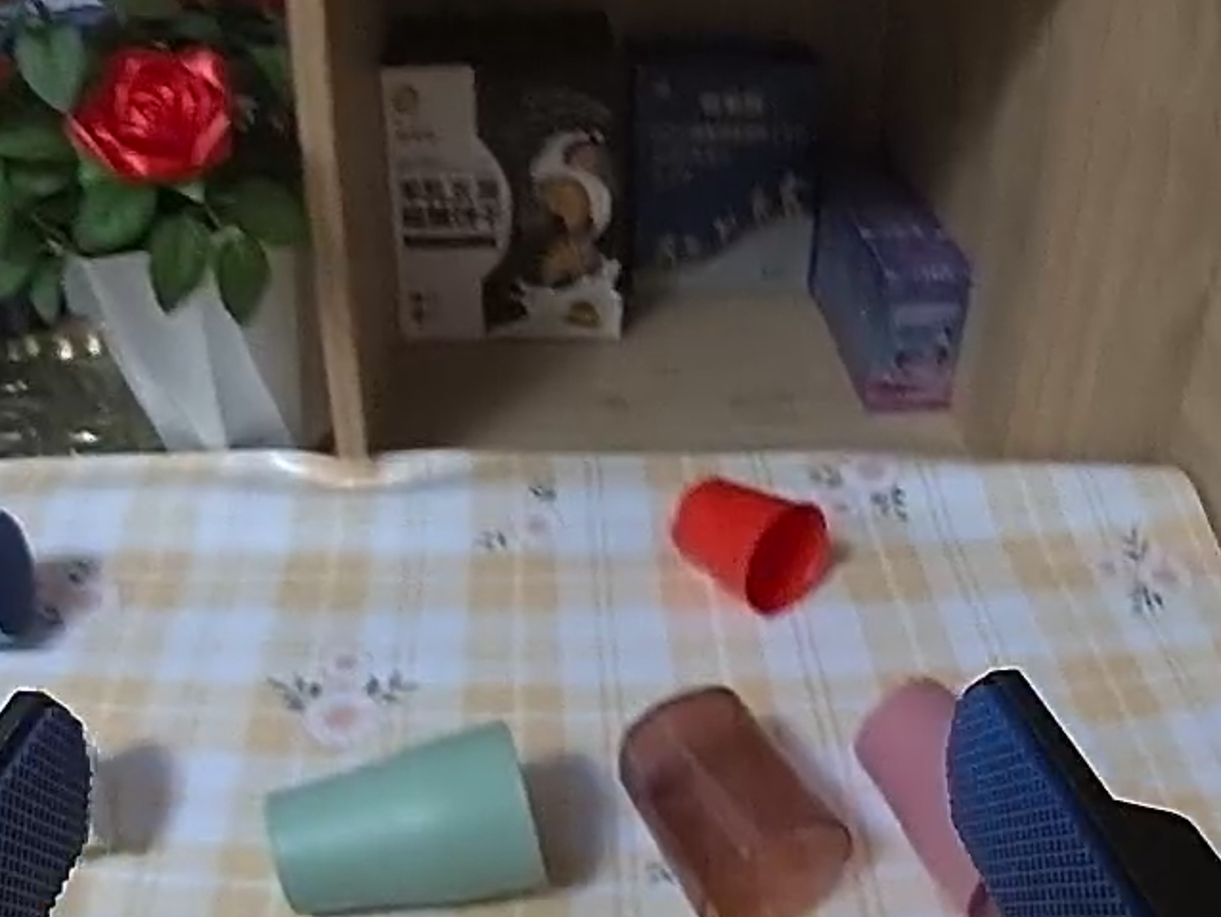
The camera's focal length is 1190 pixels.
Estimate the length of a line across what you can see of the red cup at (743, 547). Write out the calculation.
Physical size ~ 9.0 cm
Endpoints: (673, 529), (827, 569)
Size in the image = sqrt((827 - 673)**2 + (569 - 529)**2) = 159 px
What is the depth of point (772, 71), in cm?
88.8
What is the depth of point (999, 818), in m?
0.098
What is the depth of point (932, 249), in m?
0.799
